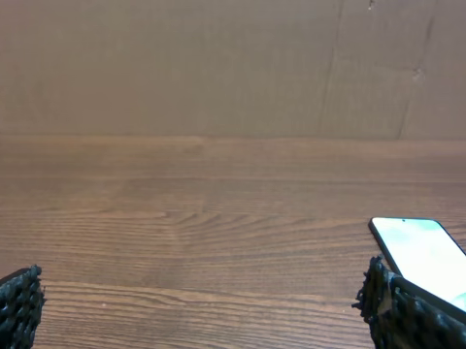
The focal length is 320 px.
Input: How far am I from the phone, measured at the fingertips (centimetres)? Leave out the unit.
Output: 32.8
